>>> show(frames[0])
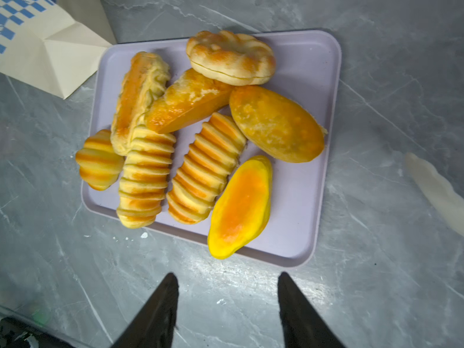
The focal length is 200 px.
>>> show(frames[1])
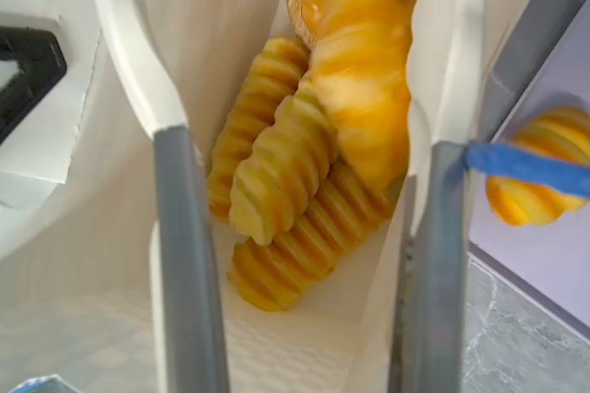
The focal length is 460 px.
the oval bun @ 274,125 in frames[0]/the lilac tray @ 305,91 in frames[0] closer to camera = The oval bun.
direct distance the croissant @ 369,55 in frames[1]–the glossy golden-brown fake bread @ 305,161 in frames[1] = 7.1cm.
